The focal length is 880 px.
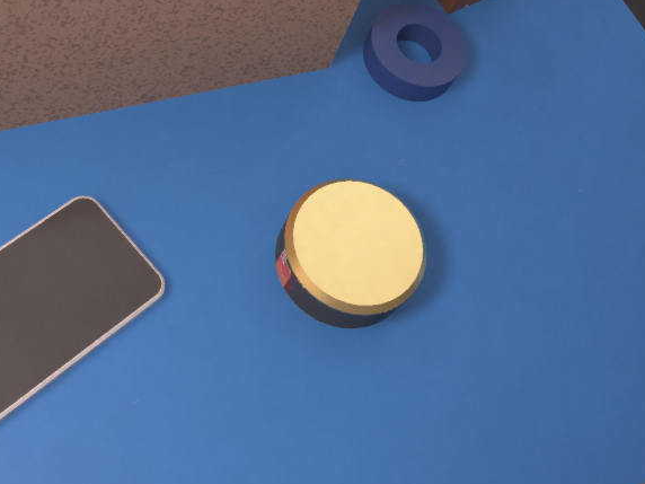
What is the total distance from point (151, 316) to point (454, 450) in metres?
0.189

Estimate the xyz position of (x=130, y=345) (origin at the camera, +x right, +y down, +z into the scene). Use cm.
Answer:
(-10.7, 5.8, 48.2)

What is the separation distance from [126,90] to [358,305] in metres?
0.189

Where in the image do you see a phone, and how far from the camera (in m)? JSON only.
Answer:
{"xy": [2, 331], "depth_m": 0.458}

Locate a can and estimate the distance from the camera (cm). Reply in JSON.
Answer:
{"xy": [350, 253], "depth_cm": 50.0}

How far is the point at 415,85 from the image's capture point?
1.898 ft

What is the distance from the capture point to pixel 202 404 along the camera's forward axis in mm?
480

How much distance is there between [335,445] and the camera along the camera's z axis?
49.0cm

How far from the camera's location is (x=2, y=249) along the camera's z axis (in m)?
0.475

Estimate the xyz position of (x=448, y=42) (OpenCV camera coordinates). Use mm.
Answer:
(84, -135, 599)

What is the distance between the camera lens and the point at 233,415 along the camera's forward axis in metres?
0.482

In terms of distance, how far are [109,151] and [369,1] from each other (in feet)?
0.721

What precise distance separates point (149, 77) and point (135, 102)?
26 millimetres

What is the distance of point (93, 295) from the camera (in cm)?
47.9

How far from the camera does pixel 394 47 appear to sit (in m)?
0.585

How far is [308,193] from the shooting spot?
510mm
